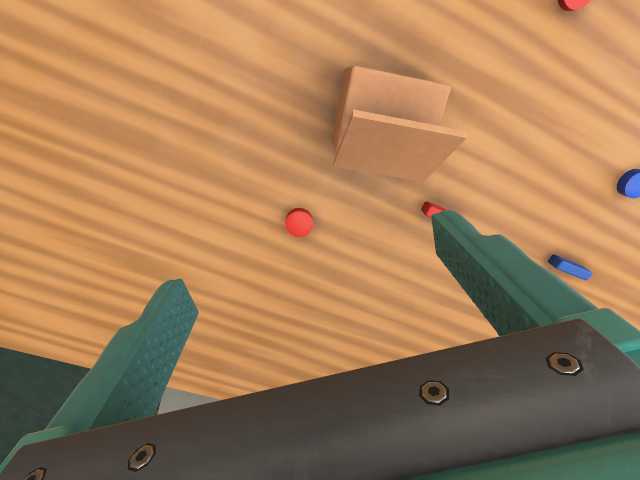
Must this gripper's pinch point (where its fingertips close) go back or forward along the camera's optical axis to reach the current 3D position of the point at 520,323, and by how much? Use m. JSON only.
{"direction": "back", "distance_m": 0.065}

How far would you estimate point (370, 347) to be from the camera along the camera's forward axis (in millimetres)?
337

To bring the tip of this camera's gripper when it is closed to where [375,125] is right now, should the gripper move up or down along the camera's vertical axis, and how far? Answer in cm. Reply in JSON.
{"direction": "up", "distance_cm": 6.9}

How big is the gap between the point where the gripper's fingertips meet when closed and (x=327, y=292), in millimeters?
159

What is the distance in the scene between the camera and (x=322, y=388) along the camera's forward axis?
0.062 metres

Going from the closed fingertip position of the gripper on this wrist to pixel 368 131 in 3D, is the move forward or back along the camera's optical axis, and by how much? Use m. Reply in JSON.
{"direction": "forward", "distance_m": 0.026}

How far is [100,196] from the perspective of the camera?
0.850ft

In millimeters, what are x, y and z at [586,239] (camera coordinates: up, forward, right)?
(0, 295, 230)

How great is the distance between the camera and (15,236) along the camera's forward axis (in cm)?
27.0

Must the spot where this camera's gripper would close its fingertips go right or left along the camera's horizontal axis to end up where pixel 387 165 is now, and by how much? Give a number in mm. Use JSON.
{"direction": "right", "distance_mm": 46}

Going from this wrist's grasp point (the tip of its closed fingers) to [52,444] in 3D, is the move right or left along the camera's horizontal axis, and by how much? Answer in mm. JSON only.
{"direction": "left", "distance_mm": 47}

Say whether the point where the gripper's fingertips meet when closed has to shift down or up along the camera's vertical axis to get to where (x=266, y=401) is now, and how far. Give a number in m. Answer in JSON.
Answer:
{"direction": "down", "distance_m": 0.018}

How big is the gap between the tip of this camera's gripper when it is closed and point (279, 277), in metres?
0.150

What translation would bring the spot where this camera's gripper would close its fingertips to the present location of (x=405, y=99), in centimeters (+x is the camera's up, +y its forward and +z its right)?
(9.4, 5.0, 5.5)

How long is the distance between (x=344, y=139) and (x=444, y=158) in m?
0.058

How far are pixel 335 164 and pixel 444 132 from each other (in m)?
0.066

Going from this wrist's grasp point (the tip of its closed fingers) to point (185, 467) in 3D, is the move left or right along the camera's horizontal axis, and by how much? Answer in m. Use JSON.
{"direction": "left", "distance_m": 0.017}

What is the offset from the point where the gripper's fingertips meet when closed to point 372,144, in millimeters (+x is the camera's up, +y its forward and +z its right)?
(64, 36, 34)

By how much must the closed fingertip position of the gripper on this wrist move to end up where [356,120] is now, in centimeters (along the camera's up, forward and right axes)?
(7.1, 1.8, 2.3)

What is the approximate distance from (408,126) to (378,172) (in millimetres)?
48
